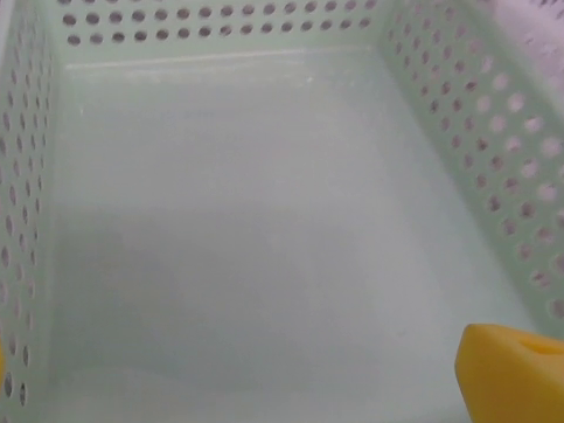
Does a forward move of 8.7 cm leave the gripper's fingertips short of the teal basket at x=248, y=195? yes
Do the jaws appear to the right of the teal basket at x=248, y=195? no
